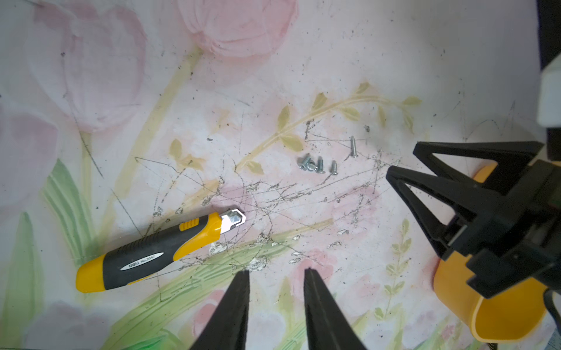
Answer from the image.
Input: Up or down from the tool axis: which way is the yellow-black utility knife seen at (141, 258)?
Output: Move down.
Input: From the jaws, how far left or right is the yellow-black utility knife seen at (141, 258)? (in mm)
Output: Probably 129 mm left.
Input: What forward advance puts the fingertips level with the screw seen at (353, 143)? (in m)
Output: I'd say 0.169 m.
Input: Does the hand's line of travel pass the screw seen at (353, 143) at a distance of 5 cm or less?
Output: Nope
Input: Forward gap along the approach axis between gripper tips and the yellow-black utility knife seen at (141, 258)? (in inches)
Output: 2.7 in more.
